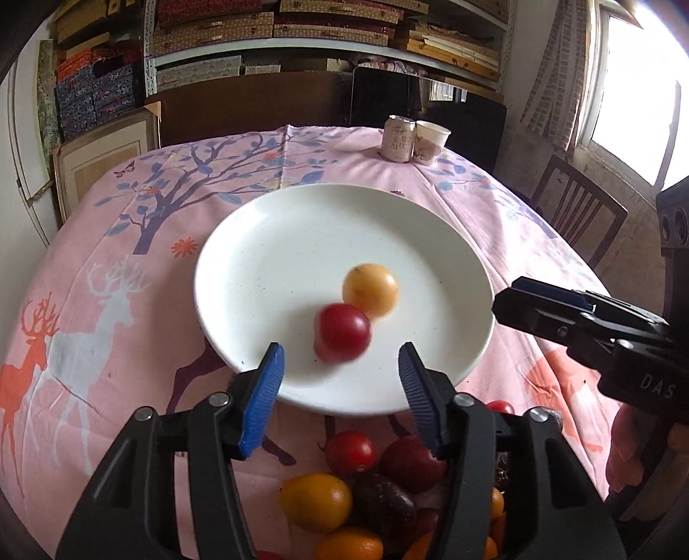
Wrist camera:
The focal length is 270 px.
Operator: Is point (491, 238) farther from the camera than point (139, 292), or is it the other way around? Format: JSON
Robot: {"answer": "point (491, 238)"}
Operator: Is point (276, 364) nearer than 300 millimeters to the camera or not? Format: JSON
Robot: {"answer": true}
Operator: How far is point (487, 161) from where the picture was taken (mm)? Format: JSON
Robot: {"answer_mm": 1297}
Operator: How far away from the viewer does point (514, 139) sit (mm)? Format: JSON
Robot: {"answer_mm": 1173}
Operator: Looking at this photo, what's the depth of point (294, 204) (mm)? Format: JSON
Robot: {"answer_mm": 283}
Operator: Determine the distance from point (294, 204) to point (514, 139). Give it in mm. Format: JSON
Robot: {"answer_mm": 1621}
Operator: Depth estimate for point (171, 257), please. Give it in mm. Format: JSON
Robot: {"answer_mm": 242}
